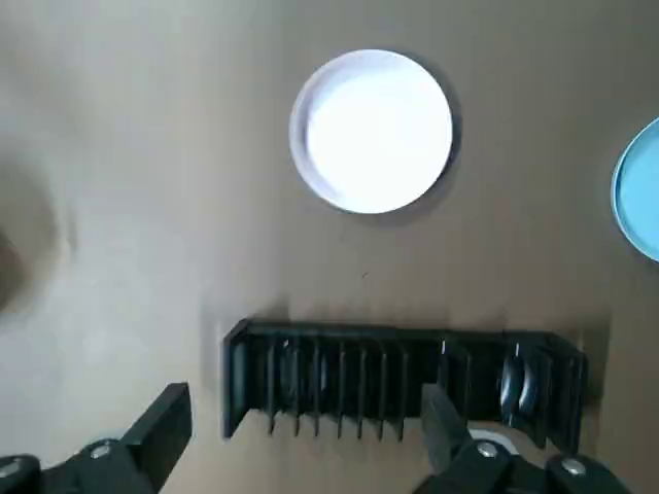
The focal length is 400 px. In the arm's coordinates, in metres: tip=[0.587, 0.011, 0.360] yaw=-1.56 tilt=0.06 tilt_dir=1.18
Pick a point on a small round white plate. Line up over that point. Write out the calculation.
Small round white plate: pixel (371, 129)
Going straight down, the gripper lands at: (339, 265)
Offset right in the picture ≈ 0.040 m
Offset up in the picture ≈ 0.168 m
Picture right, in the arm's axes = (cos(yaw), sin(yaw)) = (cos(-1.56), sin(-1.56)) = (0.011, -1.000)
Picture up, in the arm's axes = (-sin(yaw), cos(yaw)) = (1.000, 0.011)
Move = offset right · picture right + offset up · picture up = 0.040 · (0.011, -1.000) + 0.168 · (1.000, 0.011) = (0.168, -0.038) m
Target = tip + move = (0.587, 0.011) + (0.168, -0.038) = (0.755, -0.027) m
Length of the move = √(0.168² + (-0.038)²) = 0.172 m
Lined up before moving (within 0.02 m)? 0.172 ≥ 0.02, so no
